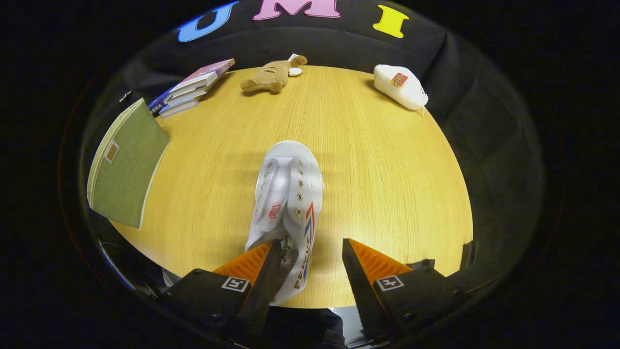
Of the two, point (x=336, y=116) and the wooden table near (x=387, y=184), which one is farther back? point (x=336, y=116)
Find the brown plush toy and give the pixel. (x=271, y=76)
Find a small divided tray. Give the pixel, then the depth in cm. I don't see any small divided tray in this image.
